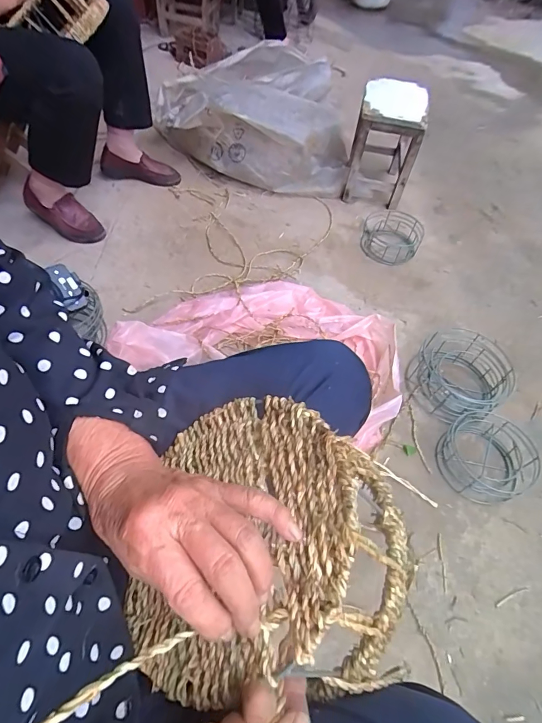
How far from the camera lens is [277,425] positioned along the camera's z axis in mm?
330

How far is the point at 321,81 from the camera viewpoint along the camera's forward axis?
59.73 inches

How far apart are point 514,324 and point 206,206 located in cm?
101.1

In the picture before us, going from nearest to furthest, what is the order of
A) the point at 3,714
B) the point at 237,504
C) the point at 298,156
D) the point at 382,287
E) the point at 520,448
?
the point at 3,714 → the point at 237,504 → the point at 520,448 → the point at 382,287 → the point at 298,156

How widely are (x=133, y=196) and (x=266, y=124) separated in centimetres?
49.4

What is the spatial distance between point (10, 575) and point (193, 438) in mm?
198

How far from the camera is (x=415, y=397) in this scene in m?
0.97

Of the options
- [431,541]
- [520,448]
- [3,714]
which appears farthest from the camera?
[520,448]

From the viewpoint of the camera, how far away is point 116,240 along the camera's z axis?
119.8cm

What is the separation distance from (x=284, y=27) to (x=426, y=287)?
204.2cm

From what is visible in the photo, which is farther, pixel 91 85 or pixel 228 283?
pixel 228 283

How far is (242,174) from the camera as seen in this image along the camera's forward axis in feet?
4.59

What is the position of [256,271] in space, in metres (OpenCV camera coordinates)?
(-0.043, -0.262, 1.176)

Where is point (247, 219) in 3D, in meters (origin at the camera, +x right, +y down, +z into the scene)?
(-0.077, -0.474, 1.340)

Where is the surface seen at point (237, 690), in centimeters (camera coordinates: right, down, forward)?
(-2.0, 19.6, 24.0)

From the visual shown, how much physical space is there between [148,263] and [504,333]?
100.8 cm

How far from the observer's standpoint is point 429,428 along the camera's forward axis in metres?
0.92

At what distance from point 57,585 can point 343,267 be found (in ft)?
3.80

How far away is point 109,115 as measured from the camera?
1.21m

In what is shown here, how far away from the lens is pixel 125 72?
111.9 cm

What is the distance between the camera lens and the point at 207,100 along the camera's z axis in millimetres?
1260

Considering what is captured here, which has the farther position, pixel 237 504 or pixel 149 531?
pixel 237 504

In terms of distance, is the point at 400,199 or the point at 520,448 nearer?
the point at 520,448
